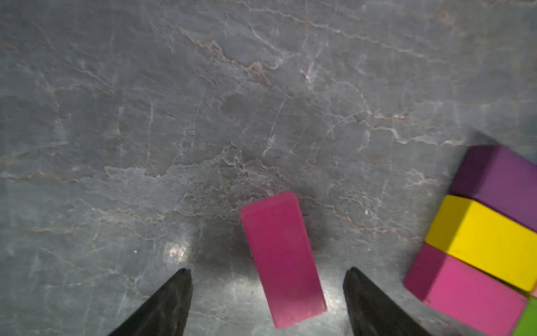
Q: Does the end effector need a leftward or rightward shift to align with the magenta brick at (448, 285)?
A: right
Q: State the up/down offset of the magenta brick at (448, 285) from the gripper's pointing line in the gripper's own frame. (in cm)
A: down by 0.9 cm
